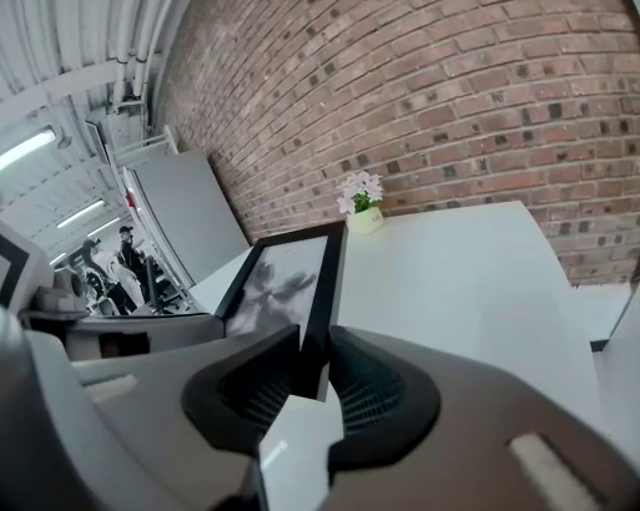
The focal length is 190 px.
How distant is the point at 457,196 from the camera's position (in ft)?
1.652

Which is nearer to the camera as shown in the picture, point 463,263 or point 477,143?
point 463,263

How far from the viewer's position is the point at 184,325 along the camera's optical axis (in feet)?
0.327

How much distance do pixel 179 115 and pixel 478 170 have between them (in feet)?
6.815

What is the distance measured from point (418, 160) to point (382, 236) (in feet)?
0.898

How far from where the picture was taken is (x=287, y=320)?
0.440 feet

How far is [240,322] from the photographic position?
146 mm

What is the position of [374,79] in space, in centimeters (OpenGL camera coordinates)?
(17.6, 53.8, -42.4)

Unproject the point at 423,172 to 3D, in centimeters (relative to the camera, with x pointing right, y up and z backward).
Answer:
(33.6, 25.9, -52.6)

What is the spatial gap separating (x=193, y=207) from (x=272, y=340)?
129.1cm

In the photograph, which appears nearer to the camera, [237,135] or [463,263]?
[463,263]

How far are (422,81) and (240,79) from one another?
33.36 inches

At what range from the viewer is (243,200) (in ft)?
3.962

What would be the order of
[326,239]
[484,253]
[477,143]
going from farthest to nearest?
1. [477,143]
2. [484,253]
3. [326,239]

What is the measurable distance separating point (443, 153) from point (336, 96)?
0.409m

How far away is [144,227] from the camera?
1036 millimetres

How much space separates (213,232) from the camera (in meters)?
1.161

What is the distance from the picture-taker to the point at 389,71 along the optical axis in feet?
1.273

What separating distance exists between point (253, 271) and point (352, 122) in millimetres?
630

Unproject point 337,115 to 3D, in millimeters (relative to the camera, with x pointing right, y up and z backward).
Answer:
(66, 498, -562)

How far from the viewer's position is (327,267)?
0.146 meters

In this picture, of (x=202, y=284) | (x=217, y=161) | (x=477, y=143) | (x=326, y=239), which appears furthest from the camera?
(x=217, y=161)
